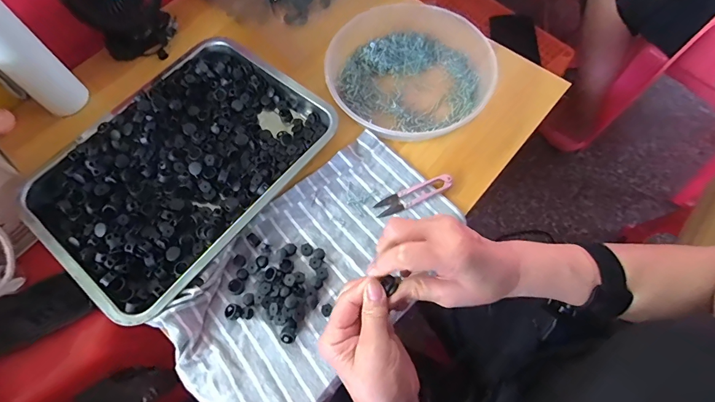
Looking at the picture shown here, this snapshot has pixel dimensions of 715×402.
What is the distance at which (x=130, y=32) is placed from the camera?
586 millimetres

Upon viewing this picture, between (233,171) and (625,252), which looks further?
(233,171)

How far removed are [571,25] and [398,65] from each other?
1.064 m

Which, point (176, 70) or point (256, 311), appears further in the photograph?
point (176, 70)

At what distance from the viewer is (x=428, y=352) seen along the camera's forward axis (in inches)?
23.74

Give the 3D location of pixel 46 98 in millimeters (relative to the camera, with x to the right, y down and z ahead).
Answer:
(-420, -139, 530)

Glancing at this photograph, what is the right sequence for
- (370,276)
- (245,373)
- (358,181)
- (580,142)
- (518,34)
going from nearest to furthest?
(370,276) < (245,373) < (358,181) < (518,34) < (580,142)

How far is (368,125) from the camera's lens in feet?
1.644

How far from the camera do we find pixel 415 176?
1.647ft

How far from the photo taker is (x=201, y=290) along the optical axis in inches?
16.91

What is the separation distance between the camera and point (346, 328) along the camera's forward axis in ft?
1.086

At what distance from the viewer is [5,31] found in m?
0.457

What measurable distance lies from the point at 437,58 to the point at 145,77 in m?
0.452

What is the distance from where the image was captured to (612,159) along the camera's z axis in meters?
1.103

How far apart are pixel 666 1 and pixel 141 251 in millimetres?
1012

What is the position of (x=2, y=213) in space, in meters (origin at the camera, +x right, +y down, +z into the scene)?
(-0.461, 0.016, 0.509)

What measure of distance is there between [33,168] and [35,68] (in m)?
0.146

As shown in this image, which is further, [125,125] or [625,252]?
[125,125]

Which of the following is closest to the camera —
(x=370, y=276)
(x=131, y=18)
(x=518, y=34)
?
(x=370, y=276)

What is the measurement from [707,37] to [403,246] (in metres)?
0.800

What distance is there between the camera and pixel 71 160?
0.486 meters

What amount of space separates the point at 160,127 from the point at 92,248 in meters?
0.167

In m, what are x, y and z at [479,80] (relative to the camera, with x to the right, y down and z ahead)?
(0.170, -0.167, 0.546)
